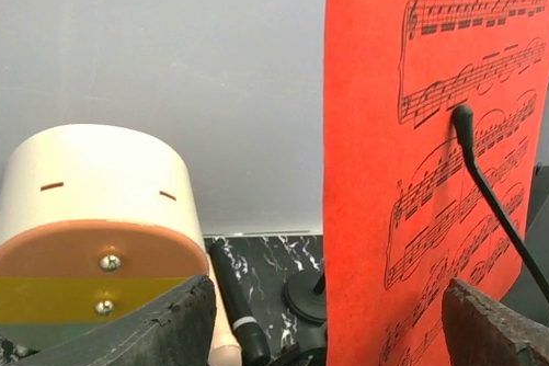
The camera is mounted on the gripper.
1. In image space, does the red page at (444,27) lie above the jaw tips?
yes
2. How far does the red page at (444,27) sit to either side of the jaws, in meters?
0.031 meters to the right
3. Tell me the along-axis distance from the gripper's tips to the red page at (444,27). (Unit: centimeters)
3.8 centimeters
